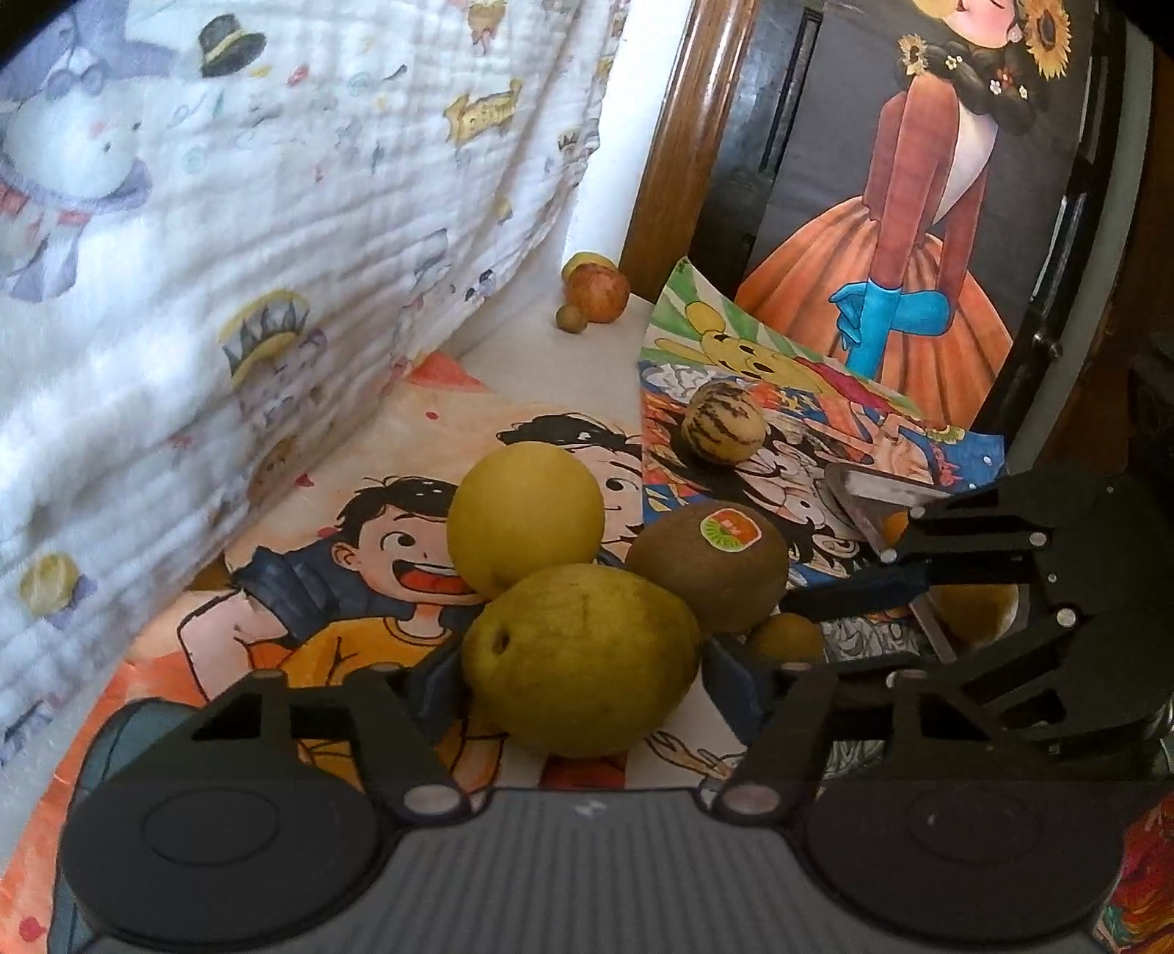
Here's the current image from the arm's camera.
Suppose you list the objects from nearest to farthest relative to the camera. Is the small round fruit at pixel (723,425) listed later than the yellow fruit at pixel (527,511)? yes
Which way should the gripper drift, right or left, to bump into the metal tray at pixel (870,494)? right
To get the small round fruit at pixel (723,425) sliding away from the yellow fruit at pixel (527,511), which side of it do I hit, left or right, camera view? left
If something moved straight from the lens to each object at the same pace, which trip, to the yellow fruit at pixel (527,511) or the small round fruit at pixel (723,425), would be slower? the small round fruit
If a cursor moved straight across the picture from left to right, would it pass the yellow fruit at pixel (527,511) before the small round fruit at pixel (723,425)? yes
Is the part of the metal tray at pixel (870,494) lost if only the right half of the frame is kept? no
